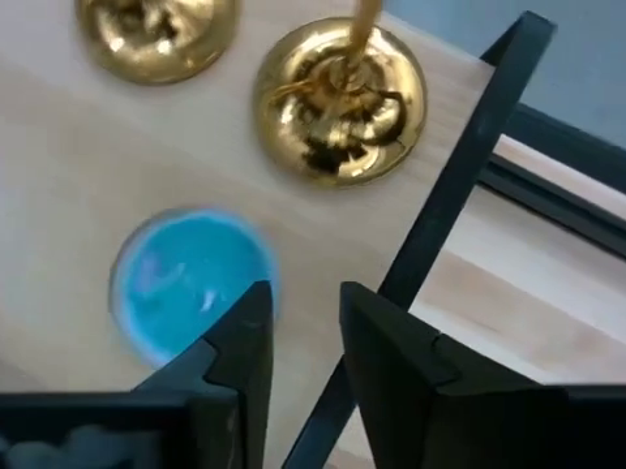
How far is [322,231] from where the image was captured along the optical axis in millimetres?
170

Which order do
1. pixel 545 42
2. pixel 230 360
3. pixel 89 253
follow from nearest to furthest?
pixel 230 360
pixel 545 42
pixel 89 253

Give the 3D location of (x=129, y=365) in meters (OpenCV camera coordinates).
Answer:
(-0.073, 0.052, 0.163)

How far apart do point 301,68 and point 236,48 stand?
0.101 feet

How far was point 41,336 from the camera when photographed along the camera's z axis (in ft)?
0.530

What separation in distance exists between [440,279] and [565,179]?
0.363 feet

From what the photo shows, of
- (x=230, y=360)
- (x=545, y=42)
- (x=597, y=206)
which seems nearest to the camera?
(x=230, y=360)

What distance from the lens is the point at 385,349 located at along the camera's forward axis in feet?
0.256

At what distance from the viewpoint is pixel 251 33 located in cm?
17.2

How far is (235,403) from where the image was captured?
5.2 cm

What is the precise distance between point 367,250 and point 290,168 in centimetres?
4.4

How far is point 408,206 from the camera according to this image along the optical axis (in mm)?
171

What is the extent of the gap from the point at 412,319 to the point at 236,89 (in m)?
0.126

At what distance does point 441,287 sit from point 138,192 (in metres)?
0.229

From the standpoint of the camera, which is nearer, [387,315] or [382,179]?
[387,315]

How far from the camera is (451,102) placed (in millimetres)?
172

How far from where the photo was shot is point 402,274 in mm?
135

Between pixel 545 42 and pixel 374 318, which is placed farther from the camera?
pixel 545 42

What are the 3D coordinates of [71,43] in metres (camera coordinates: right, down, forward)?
(-0.102, -0.081, 0.169)

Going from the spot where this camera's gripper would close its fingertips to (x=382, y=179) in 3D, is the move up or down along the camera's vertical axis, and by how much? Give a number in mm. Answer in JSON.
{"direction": "up", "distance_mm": 40}

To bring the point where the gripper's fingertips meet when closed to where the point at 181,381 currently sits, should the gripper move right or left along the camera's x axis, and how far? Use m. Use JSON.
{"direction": "left", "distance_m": 0.019}

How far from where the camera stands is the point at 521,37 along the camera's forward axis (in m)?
0.140

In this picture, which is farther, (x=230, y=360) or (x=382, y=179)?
(x=382, y=179)

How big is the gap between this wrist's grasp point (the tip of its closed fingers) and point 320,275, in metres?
0.059

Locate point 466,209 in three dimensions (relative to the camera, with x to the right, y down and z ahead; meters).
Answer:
(0.111, -0.019, 0.321)

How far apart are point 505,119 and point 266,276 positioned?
99mm

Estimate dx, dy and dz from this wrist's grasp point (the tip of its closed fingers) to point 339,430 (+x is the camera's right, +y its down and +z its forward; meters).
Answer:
(0.008, 0.044, 0.025)
